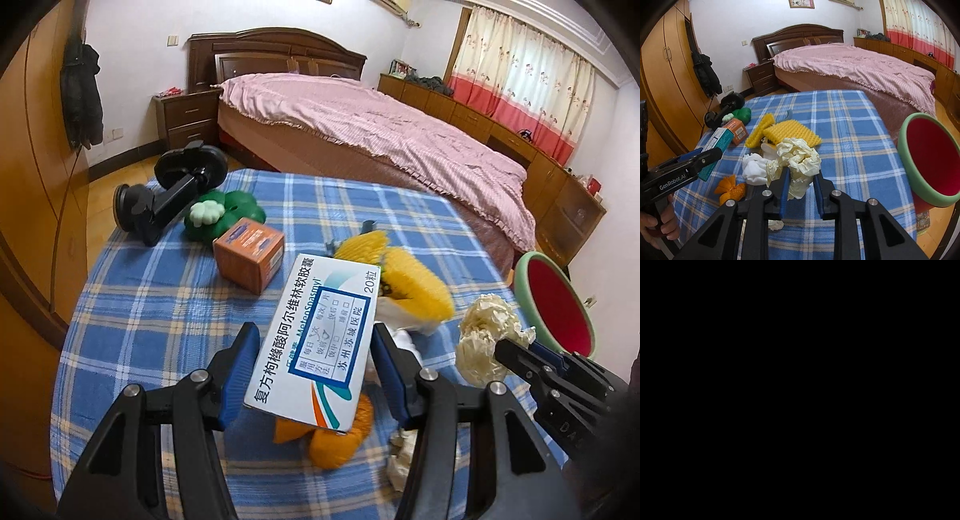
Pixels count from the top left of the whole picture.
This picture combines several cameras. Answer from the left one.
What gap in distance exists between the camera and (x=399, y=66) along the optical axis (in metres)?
2.53

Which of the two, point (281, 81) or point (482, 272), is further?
point (281, 81)

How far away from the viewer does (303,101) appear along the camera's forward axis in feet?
3.74

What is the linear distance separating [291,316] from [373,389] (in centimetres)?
11.6

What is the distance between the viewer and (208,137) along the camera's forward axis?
1481mm

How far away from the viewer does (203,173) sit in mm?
276

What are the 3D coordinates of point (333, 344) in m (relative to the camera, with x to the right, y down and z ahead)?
(0.007, 0.034, 0.103)

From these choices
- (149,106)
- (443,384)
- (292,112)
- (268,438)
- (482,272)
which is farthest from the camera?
(149,106)

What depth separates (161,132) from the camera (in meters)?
1.33

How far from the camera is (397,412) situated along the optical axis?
6.8 cm

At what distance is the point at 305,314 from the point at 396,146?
2.970 ft

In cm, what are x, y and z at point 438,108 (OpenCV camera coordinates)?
(151.7, -195.8, 234.9)

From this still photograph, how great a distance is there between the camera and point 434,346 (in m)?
0.21

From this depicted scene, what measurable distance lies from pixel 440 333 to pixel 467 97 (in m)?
3.35

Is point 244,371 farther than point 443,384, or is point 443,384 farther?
point 244,371

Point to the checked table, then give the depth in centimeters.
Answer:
(160, 304), 19.5 centimeters

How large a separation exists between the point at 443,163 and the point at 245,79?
1.55 meters

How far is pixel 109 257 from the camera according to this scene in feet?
0.70
